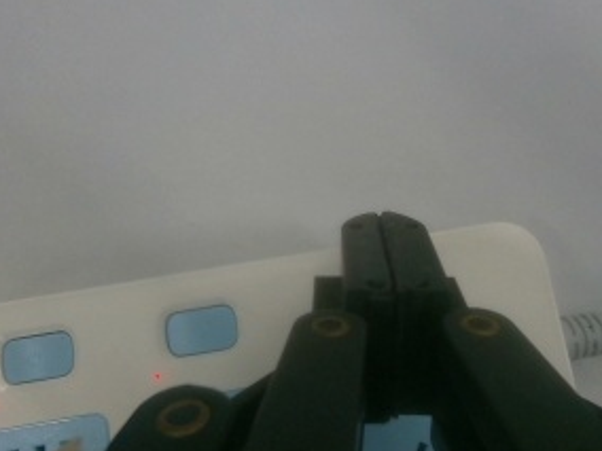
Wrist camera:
Find the distance between the strip near (240, 284) and the camera.
1. 4.8 inches
2. 9.3 inches
3. 2.5 inches
=> 1.
How far is pixel (64, 430) located from the strip near (240, 284)?
1. 3.5 inches
2. 2.2 inches
=> 2.
Is pixel (511, 204) nearer to the point the photo was taken from than pixel (550, 310)?
1. No
2. Yes
=> 1.
What's the camera's distance to pixel (388, 56)?
1. 6.3 inches
2. 13.9 inches
=> 1.
Pixel (450, 77) is it farther from camera than pixel (64, 430)?
1. Yes
2. No
=> 1.
How much distance lies between pixel (450, 77) and pixel (550, 310), point to point?
1. 5.8 inches
2. 3.4 inches
=> 2.
Estimate the distance that separates pixel (388, 56) and pixel (511, 204).
1. 4.2 inches
2. 2.6 inches
=> 2.
